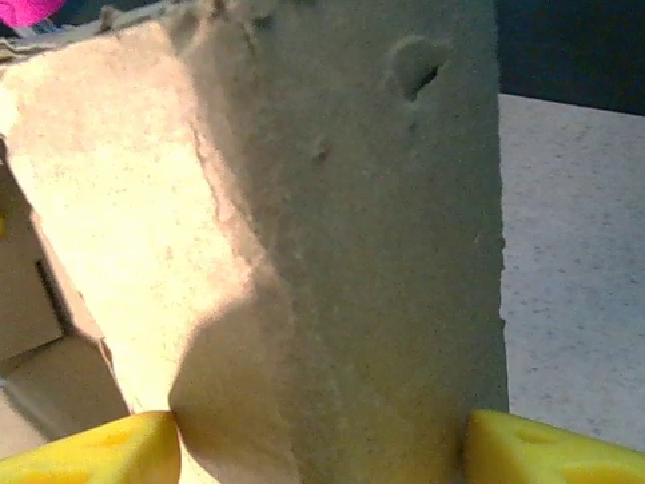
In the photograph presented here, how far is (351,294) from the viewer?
6.6 cm

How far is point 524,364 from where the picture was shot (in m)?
0.39

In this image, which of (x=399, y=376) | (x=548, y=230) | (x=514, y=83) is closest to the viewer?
(x=399, y=376)

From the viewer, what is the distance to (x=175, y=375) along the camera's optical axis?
0.09 m

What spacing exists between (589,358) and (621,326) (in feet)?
0.11

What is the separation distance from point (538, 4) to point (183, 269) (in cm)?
44.6

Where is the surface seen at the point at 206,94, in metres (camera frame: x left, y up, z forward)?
(0.011, 0.014, 0.051)

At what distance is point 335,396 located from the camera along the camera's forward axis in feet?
0.22

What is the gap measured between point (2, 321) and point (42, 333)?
0.02 m

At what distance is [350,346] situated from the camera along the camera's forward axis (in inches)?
2.64

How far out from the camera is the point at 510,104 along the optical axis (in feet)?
1.65

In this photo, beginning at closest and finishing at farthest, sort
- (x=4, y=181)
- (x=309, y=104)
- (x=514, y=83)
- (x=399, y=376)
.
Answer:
1. (x=309, y=104)
2. (x=399, y=376)
3. (x=4, y=181)
4. (x=514, y=83)

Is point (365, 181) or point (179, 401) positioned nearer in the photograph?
point (365, 181)

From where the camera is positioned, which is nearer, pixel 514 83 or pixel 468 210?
pixel 468 210

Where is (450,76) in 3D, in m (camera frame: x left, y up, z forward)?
(-0.018, 0.023, 0.073)

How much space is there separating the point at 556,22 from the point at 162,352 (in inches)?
17.70

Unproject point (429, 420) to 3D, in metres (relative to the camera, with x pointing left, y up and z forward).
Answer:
(-0.017, -0.029, 0.084)

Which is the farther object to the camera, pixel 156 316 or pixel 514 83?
pixel 514 83

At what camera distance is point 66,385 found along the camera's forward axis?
0.27 metres

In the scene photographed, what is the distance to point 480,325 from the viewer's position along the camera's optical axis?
0.09 meters

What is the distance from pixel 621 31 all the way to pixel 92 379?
0.45 m

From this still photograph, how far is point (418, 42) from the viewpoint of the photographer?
2.63 inches

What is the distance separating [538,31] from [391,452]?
453mm
